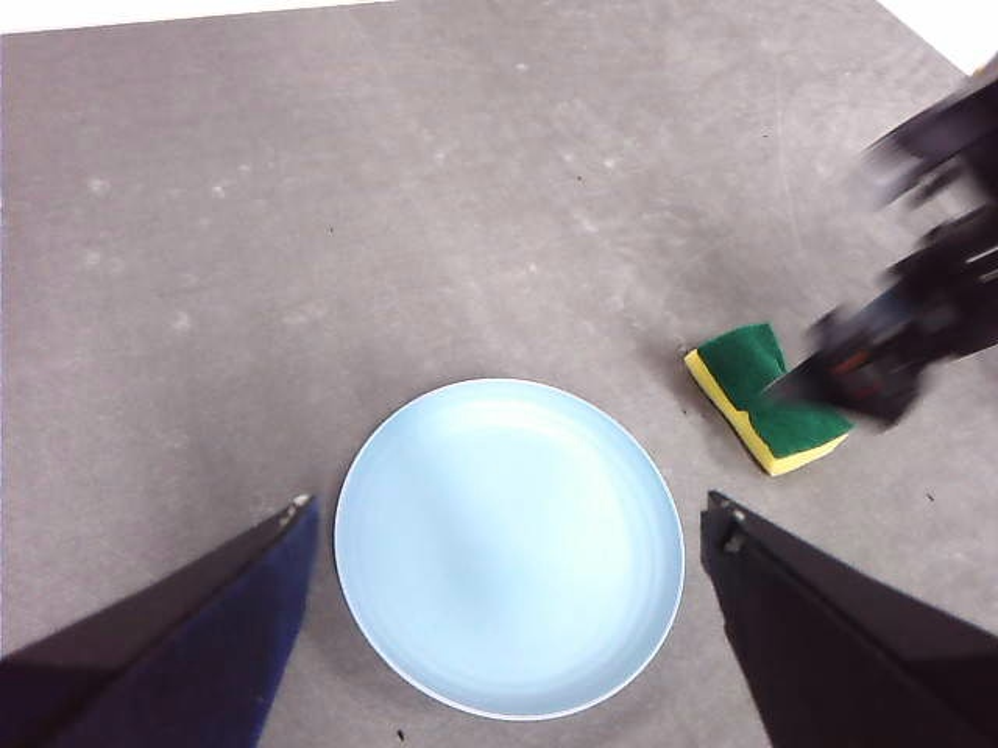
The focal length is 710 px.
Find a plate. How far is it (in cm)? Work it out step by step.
Pixel: (510, 543)
Endpoints: (334, 550), (683, 550)
Apparent span = 683 - 334 = 349 px
Actual span ≈ 20.4 cm
Distance from the camera = focal length * actual span / apparent span = 710 * 20.4 / 349 = 41.5 cm
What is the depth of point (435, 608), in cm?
39.1
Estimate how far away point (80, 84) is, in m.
0.579
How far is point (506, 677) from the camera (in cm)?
37.6
